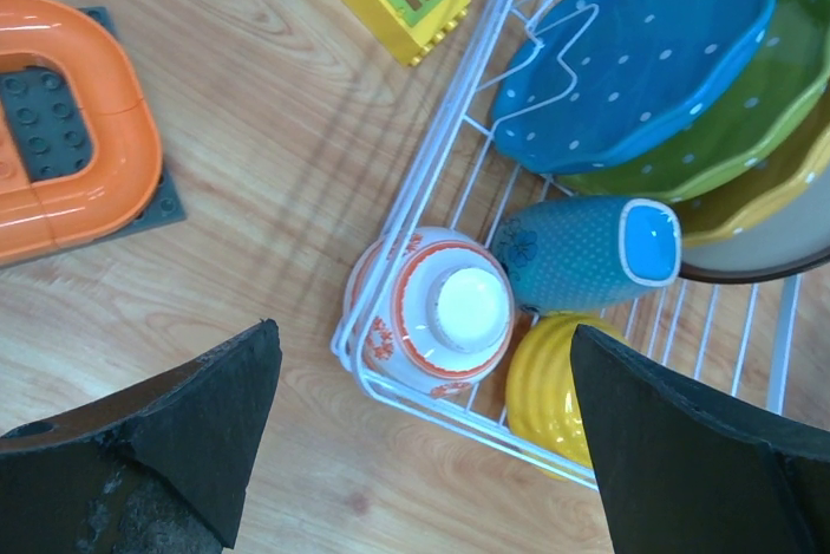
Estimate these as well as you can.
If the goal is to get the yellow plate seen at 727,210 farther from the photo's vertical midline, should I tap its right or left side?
left

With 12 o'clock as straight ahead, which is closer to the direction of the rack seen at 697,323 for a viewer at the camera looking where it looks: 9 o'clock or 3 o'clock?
3 o'clock

